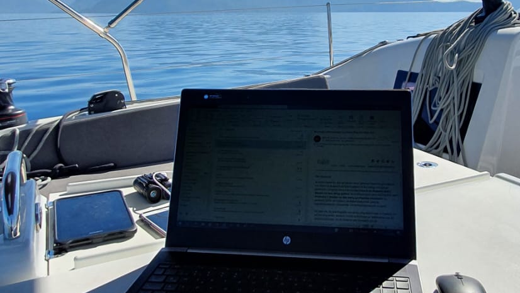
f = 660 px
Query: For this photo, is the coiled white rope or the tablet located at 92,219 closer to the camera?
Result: the tablet
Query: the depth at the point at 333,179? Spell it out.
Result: ninety-three centimetres
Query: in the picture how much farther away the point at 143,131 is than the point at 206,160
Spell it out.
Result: eighty-two centimetres
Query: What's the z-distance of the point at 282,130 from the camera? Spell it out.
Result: ninety-five centimetres
